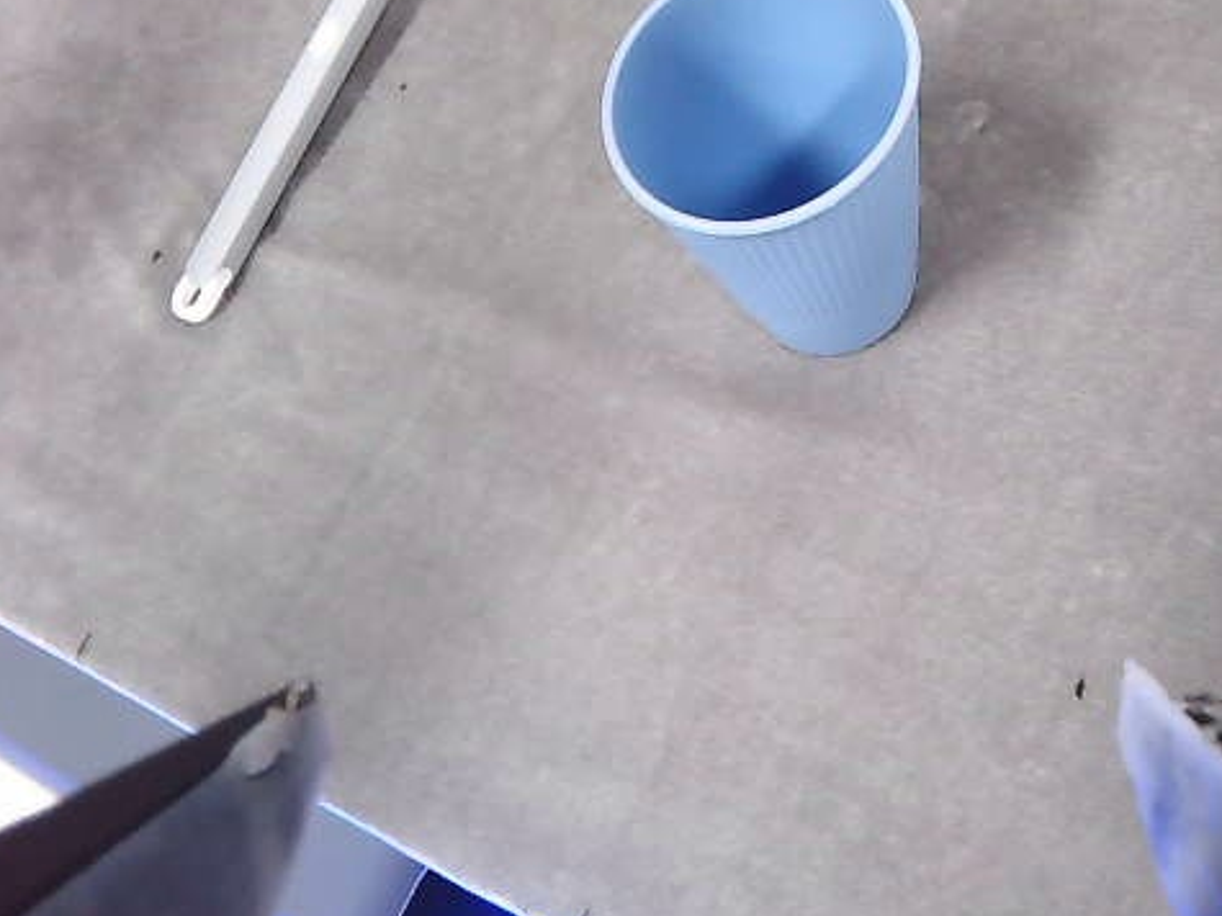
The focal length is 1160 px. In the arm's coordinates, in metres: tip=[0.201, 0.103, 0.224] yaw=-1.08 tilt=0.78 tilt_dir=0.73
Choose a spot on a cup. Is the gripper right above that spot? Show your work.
Cup: at (757, 101)
Where the gripper would land: (903, 860)
Offset right in the picture ≈ -0.028 m
Offset up in the picture ≈ 0.215 m
Picture right, in the arm's axes = (cos(yaw), sin(yaw)) = (cos(-1.08), sin(-1.08)) = (0.471, -0.882)
Picture up, in the arm's axes = (-sin(yaw), cos(yaw)) = (0.882, 0.471)
Move = offset right × picture right + offset up × picture up = -0.028 × (0.471, -0.882) + 0.215 × (0.882, 0.471) = (0.176, 0.126) m
Goal = tip + move = (0.201, 0.103) + (0.176, 0.126) = (0.377, 0.229) m
Length of the move = √(0.176² + 0.126²) = 0.216 m
Lined up (within 0.02 m)? 0.216 ≥ 0.02, so no
